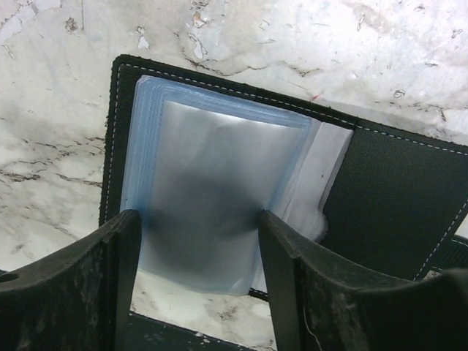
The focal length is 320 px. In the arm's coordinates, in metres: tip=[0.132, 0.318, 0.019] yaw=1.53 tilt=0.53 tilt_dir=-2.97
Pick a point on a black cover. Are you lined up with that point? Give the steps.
Black cover: at (414, 178)
Going straight down, the gripper lands at: (199, 217)
Offset right in the picture ≈ 0.092 m
Offset up in the picture ≈ 0.021 m
Picture right, in the arm's axes = (cos(yaw), sin(yaw)) = (cos(1.53), sin(1.53)) = (0.041, 0.999)
Picture up, in the arm's axes = (-sin(yaw), cos(yaw)) = (-0.999, 0.041)
Move = offset right · picture right + offset up · picture up = 0.092 · (0.041, 0.999) + 0.021 · (-0.999, 0.041) = (-0.017, 0.093) m
New position = tip + move = (0.132, 0.318) + (-0.017, 0.093) = (0.115, 0.411) m
Length of the move = √((-0.017)² + 0.093²) = 0.095 m
Lined up (within 0.02 m)? 0.095 ≥ 0.02, so no
